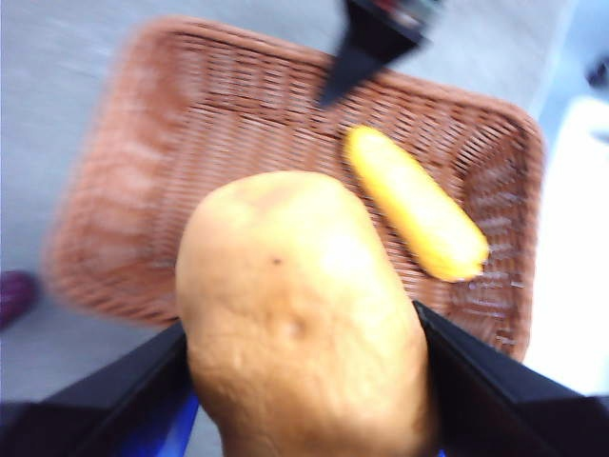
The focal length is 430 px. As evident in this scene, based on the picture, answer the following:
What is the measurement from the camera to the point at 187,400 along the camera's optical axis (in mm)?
109

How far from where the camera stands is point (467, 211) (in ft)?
1.26

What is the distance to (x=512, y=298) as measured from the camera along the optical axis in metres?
0.31

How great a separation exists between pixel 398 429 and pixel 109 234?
11.62 inches

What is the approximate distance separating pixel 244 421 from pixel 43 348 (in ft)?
1.20

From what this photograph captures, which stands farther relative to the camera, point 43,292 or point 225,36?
point 43,292

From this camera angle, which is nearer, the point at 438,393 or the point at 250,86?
the point at 438,393

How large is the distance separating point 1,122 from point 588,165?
2.086 ft

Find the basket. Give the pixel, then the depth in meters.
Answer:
[190,142], 0.358 meters

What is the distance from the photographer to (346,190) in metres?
0.10

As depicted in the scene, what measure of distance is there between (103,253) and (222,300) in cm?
27.1

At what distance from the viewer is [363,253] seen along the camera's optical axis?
0.297 ft

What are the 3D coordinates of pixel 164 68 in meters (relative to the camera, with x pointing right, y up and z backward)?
(-0.110, 0.121, -0.325)

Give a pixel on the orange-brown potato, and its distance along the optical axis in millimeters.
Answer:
(296, 304), 84 millimeters

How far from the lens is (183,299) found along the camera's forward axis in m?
0.10

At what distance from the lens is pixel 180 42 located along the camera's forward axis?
315mm

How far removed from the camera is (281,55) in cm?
31.6

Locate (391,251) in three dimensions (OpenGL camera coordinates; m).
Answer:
(0.069, -0.019, -0.374)
